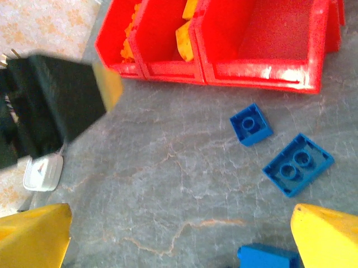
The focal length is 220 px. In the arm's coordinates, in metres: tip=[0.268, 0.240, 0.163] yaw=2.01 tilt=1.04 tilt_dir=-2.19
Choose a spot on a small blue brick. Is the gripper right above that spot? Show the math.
Small blue brick: pixel (250, 124)
Going straight down, the gripper lands at: (285, 218)
Gap right in the image ~ -0.015 m
Gap up in the image ~ 0.092 m
Image right, in the arm's axes = (cos(yaw), sin(yaw)) = (cos(2.01), sin(2.01)) = (-0.425, 0.905)
Image up, in the arm's axes = (-sin(yaw), cos(yaw)) = (-0.905, -0.425)
Move = gap right * image right + gap up * image up = -0.015 * (-0.425, 0.905) + 0.092 * (-0.905, -0.425) = (-0.077, -0.053) m
Target = tip + move = (0.268, 0.240) + (-0.077, -0.053) = (0.191, 0.187) m
Length of the move = sqrt((-0.077)**2 + (-0.053)**2) = 0.093 m
Lined up (within 0.02 m)? 0.093 >= 0.02, so no
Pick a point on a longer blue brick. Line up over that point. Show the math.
Longer blue brick: pixel (298, 164)
Going straight down, the gripper lands at: (285, 218)
Gap right in the image ~ 0.024 m
Gap up in the image ~ 0.042 m
Image right, in the arm's axes = (cos(yaw), sin(yaw)) = (cos(2.01), sin(2.01)) = (-0.425, 0.905)
Image up, in the arm's axes = (-sin(yaw), cos(yaw)) = (-0.905, -0.425)
Move = gap right * image right + gap up * image up = 0.024 * (-0.425, 0.905) + 0.042 * (-0.905, -0.425) = (-0.048, 0.004) m
Target = tip + move = (0.268, 0.240) + (-0.048, 0.004) = (0.220, 0.244) m
Length of the move = sqrt((-0.048)**2 + 0.004**2) = 0.048 m
Already lined up (within 0.02 m)? 0.048 >= 0.02, so no
